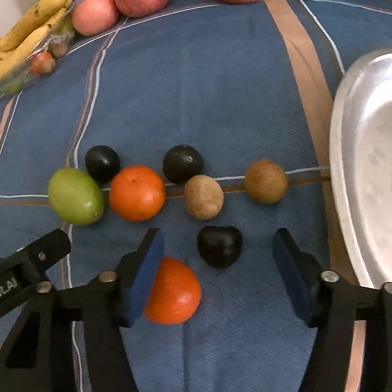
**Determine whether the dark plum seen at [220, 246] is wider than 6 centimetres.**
Nope.

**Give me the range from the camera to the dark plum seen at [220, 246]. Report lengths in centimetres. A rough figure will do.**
~11 centimetres.

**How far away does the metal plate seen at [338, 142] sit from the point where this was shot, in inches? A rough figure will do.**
~4 inches.

